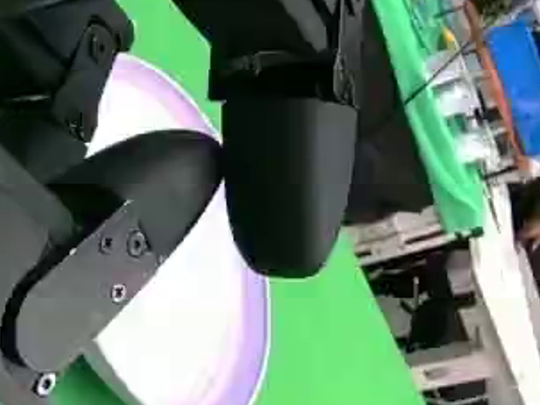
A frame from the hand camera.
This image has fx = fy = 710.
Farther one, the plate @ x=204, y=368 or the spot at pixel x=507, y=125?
The spot at pixel x=507, y=125, by depth.
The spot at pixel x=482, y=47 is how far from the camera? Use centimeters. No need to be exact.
It's about 113 cm away.
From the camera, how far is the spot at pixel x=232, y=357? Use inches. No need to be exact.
Estimated at 16 in.
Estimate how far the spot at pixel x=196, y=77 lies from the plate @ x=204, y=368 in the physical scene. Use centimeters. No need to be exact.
Looks like 21 cm.
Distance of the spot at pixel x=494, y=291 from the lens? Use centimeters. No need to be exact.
About 129 cm.
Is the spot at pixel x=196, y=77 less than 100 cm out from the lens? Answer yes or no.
yes
